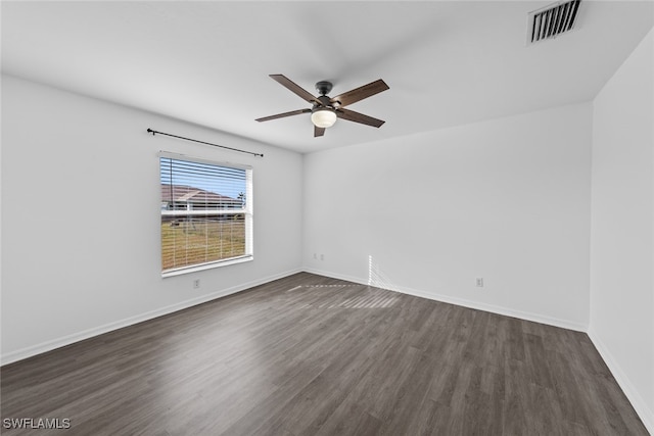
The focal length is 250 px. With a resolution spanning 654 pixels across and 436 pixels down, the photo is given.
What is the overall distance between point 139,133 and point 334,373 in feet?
11.2

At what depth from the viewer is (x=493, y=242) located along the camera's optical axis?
329 centimetres

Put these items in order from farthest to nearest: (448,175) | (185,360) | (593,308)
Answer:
(448,175)
(593,308)
(185,360)

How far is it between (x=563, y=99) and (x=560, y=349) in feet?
8.54

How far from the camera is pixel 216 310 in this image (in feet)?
10.9

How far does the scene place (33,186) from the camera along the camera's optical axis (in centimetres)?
230

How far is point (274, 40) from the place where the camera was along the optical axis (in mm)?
1723

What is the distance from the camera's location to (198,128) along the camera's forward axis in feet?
11.5

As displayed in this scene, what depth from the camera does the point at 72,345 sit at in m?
2.48

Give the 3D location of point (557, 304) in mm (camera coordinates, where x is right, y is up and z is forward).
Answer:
(2723, -1026, 2906)

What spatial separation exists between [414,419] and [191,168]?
12.2 ft

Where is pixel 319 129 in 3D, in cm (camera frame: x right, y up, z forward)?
(-8, 94, 260)

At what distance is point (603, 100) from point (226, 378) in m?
4.32

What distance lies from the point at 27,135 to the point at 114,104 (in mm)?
815

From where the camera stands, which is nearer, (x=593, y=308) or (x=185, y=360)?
(x=185, y=360)

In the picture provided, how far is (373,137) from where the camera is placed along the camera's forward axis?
408cm

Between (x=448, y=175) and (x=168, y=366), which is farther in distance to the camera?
(x=448, y=175)

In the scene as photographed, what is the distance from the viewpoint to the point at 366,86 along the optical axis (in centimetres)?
178

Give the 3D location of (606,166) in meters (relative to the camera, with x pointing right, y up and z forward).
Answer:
(2.63, 0.48, 2.31)

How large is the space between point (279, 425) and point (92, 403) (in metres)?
1.38

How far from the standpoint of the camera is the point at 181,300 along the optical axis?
338 centimetres

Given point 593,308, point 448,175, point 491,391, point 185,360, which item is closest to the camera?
point 491,391
